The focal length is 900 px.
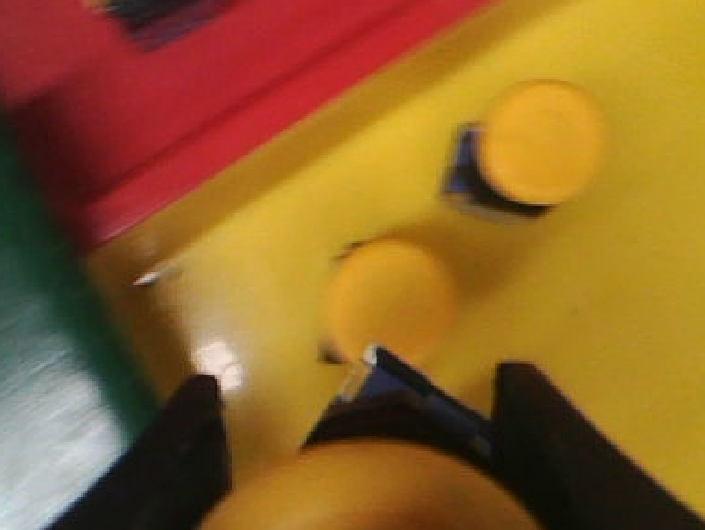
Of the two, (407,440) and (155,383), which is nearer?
(407,440)

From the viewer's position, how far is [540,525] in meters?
0.09

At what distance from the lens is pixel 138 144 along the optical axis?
0.32 metres

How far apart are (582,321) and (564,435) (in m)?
0.24

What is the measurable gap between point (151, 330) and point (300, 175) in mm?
75

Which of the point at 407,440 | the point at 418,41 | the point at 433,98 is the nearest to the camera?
the point at 407,440

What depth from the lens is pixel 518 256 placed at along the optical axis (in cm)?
33.1

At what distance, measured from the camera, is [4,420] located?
252mm

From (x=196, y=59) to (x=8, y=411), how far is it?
14.3cm

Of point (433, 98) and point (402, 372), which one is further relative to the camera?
point (433, 98)

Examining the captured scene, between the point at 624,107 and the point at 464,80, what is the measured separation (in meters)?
0.06

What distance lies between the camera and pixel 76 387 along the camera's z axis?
25.4 centimetres

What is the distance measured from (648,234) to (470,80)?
0.09 m

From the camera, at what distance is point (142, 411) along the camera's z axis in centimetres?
25.5

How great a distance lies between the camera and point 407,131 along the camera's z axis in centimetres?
33.3

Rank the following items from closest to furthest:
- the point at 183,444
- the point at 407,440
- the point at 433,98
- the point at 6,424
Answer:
the point at 183,444 → the point at 407,440 → the point at 6,424 → the point at 433,98

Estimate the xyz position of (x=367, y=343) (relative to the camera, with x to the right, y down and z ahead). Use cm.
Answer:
(0.4, 2.1, 25.1)

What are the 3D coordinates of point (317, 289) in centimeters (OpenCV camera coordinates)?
(-1.3, 0.9, 32.4)

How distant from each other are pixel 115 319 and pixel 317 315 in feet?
0.28

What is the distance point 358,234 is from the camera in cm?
32.7

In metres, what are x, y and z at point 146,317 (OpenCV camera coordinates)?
(-0.071, 0.018, 0.314)

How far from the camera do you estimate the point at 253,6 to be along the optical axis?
33.4 centimetres
